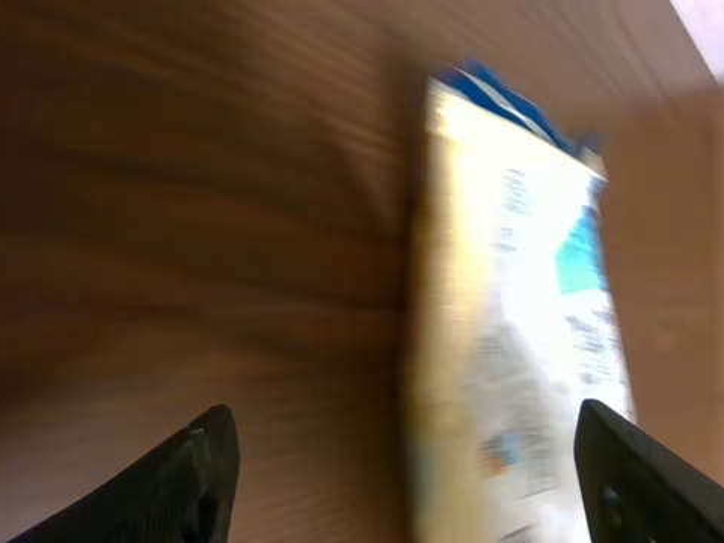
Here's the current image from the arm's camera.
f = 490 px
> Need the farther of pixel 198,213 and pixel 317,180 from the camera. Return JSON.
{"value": "pixel 317,180"}
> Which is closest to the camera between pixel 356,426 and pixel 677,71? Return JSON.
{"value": "pixel 356,426"}
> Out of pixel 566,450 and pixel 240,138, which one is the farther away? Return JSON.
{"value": "pixel 566,450"}
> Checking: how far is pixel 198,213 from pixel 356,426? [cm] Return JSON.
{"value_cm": 9.2}
